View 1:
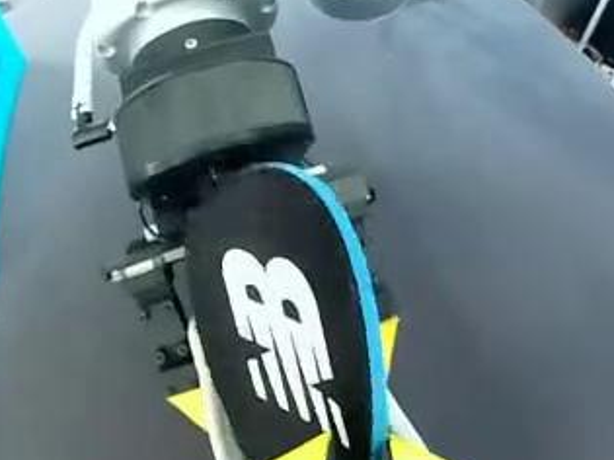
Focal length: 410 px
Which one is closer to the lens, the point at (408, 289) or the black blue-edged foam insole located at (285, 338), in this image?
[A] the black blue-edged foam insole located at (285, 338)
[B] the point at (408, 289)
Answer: [A]
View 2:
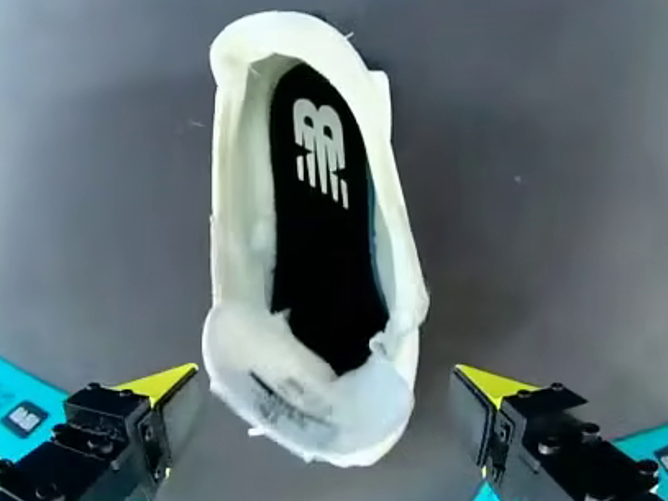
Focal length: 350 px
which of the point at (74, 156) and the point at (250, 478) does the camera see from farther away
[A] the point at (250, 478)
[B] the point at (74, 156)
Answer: [A]
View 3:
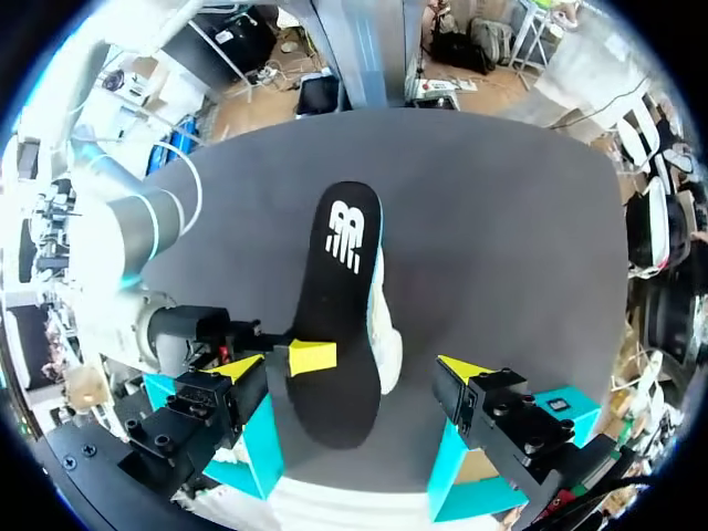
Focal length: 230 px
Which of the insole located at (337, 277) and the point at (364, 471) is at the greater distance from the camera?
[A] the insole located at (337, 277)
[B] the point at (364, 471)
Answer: [B]
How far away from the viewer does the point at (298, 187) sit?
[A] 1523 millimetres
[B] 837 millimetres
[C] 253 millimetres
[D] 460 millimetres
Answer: [D]
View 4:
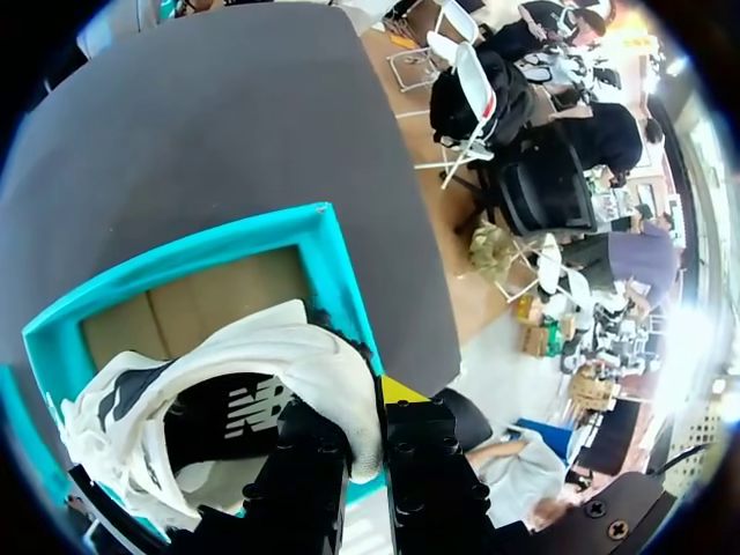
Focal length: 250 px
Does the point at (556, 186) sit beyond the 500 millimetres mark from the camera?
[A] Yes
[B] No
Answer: [A]
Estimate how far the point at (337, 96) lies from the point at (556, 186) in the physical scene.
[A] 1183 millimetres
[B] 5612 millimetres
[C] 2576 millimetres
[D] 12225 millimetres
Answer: [A]
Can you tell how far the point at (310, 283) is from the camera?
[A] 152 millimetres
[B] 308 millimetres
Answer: [B]
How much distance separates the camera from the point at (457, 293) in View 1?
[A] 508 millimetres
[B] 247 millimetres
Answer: [B]
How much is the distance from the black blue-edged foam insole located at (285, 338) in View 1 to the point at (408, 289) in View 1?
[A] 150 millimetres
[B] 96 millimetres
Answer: [A]
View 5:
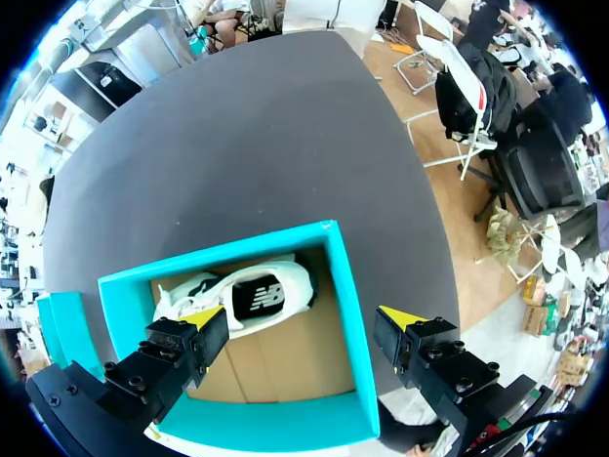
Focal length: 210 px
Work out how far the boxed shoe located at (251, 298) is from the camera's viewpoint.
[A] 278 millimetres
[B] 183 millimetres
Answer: [A]
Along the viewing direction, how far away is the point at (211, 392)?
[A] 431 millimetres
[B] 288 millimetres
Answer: [B]
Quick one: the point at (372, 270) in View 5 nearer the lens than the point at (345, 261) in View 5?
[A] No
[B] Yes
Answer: [A]
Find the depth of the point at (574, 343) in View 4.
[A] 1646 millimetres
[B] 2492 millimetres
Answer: [B]
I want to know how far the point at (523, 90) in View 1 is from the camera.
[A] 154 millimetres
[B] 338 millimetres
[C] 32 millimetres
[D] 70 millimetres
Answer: [B]
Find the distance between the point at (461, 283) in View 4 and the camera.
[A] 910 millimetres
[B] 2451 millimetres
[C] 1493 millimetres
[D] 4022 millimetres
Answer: [C]
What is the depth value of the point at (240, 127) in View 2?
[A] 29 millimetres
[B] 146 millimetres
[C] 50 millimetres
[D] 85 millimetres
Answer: [B]
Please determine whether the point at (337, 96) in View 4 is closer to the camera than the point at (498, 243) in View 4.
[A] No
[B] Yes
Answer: [B]
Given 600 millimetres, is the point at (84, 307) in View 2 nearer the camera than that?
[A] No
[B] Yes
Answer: [B]
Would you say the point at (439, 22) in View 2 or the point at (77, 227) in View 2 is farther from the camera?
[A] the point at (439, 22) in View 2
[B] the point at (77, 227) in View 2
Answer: [B]
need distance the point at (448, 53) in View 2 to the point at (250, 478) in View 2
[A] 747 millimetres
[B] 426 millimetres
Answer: [B]
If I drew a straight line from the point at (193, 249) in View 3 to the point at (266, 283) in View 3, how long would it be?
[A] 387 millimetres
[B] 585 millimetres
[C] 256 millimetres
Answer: [C]
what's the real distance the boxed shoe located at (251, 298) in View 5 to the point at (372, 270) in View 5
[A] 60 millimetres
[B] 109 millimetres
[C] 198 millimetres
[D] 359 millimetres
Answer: [C]
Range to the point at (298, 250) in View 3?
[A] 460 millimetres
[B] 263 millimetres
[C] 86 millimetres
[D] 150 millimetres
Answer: [A]
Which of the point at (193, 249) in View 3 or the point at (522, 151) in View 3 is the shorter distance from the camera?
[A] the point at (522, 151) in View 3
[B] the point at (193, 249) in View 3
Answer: [A]
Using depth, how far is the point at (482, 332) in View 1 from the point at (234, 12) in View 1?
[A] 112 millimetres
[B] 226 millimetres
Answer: [B]
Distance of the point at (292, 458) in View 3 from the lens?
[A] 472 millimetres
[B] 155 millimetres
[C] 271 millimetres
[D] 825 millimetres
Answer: [A]
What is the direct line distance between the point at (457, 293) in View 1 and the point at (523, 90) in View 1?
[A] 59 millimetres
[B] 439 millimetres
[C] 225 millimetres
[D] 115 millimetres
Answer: [C]
